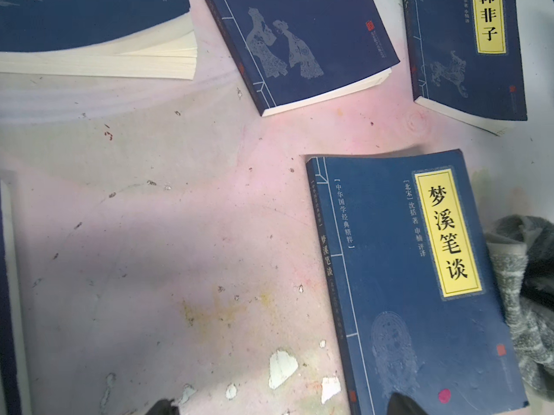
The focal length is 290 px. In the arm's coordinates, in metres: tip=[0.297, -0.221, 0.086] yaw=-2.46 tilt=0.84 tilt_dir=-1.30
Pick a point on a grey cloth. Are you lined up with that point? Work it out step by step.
Grey cloth: pixel (542, 340)
Going straight down, the gripper lands at: (229, 371)
Gap right in the image ~ 0.225 m
Gap up in the image ~ 0.013 m
Image right, in the arm's axes = (cos(yaw), sin(yaw)) = (cos(-2.46), sin(-2.46)) = (-0.777, -0.630)
Image up, in the arm's axes = (-sin(yaw), cos(yaw)) = (0.630, -0.777)
Move = gap right * image right + gap up * image up = 0.225 * (-0.777, -0.630) + 0.013 * (0.630, -0.777) = (-0.167, -0.152) m
New position = tip + move = (0.297, -0.221) + (-0.167, -0.152) = (0.130, -0.373) m
Distance to move = sqrt((-0.167)**2 + (-0.152)**2) = 0.226 m
Lined up (within 0.02 m)? 0.226 >= 0.02, so no
